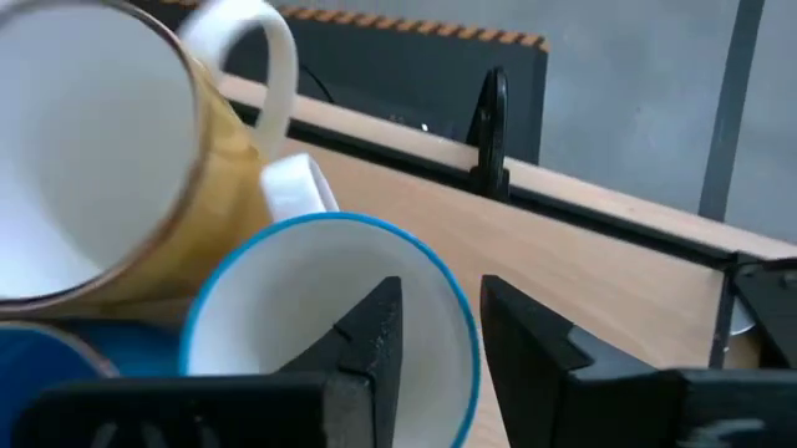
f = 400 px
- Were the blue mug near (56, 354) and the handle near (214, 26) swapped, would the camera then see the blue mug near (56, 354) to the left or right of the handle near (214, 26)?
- Right
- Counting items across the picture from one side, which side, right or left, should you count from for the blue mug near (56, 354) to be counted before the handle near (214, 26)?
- Left
